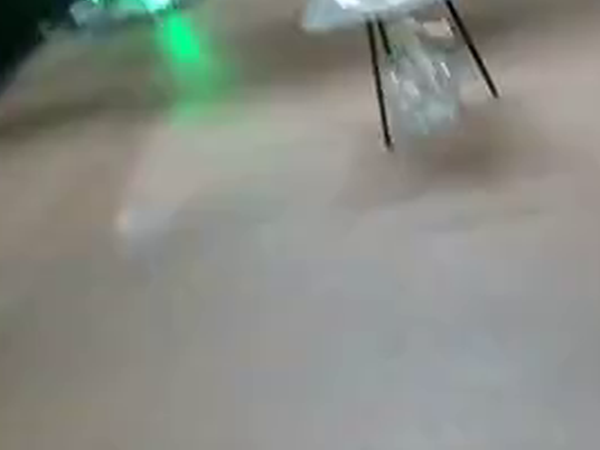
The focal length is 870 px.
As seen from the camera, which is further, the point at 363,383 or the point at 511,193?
the point at 511,193

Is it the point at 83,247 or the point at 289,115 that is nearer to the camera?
the point at 83,247

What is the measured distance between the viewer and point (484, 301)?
22.80 inches

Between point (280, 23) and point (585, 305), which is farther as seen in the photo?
point (280, 23)

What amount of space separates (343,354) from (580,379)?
0.541ft

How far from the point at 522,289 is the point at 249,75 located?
20.87 inches

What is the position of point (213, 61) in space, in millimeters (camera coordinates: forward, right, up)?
(1086, -101, 198)

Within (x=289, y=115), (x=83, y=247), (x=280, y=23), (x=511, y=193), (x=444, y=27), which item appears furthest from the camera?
(x=280, y=23)

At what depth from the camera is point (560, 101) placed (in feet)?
2.433

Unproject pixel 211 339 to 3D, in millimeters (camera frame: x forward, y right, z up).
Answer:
(654, -64, -85)

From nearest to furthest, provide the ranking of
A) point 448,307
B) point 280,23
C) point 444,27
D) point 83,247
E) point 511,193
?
point 448,307 → point 511,193 → point 444,27 → point 83,247 → point 280,23

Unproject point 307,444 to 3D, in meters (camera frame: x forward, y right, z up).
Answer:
(0.535, 0.006, -0.136)

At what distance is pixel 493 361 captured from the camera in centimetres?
53.3

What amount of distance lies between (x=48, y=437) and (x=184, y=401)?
10.4 cm

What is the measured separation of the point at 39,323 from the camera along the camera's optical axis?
75.4cm

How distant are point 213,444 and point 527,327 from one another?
21.6cm

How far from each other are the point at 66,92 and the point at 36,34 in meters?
0.235

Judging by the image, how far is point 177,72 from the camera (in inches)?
42.98

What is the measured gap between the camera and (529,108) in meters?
0.749

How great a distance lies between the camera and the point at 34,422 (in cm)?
65.3

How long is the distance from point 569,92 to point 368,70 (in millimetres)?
242

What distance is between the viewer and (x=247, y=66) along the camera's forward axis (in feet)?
3.406

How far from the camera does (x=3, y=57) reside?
1279 mm
